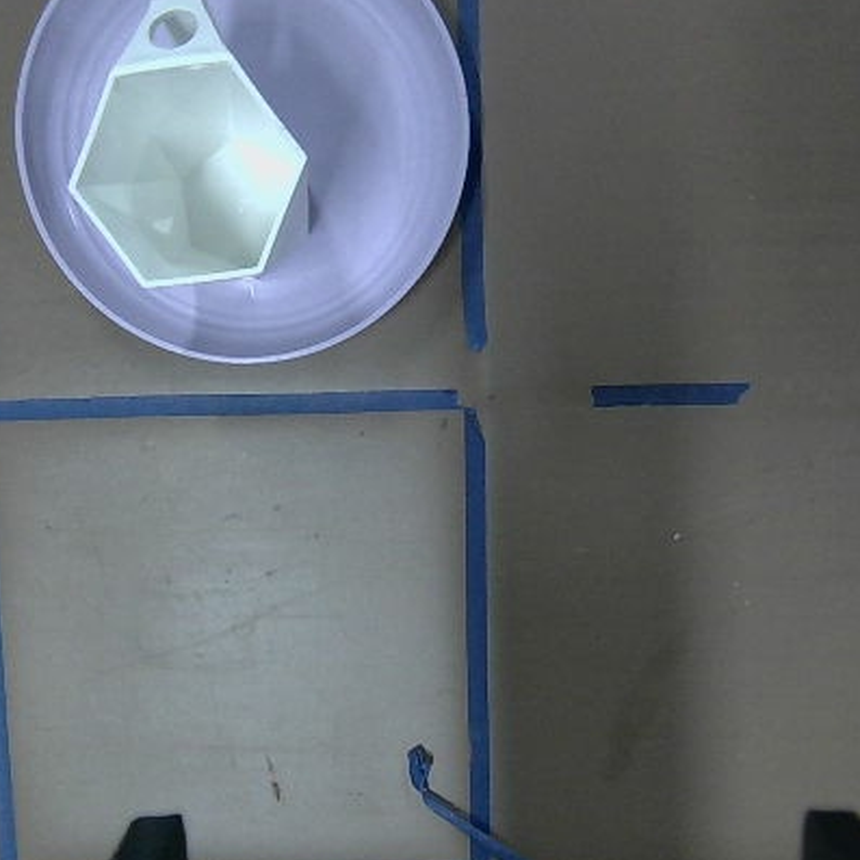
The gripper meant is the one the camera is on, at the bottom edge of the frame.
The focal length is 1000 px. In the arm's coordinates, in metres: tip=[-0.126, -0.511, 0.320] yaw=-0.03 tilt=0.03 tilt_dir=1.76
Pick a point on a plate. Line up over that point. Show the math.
Plate: pixel (326, 20)
Spot straight below the gripper: (457, 527)
Offset right in the image: about -0.055 m
Offset up in the image: about 0.235 m
Image right, in the arm's axes = (cos(yaw), sin(yaw)) = (cos(-0.03), sin(-0.03)) = (1.000, -0.030)
Image up, in the arm's axes = (-sin(yaw), cos(yaw)) = (0.030, 1.000)
Move = offset right * image right + offset up * image up = -0.055 * (1.000, -0.030) + 0.235 * (0.030, 1.000) = (-0.048, 0.237) m
Target = tip + move = (-0.126, -0.511) + (-0.048, 0.237) = (-0.174, -0.274) m
Length of the move = sqrt((-0.048)^2 + 0.237^2) = 0.242 m
Lined up already (within 0.02 m)? 0.242 >= 0.02, so no
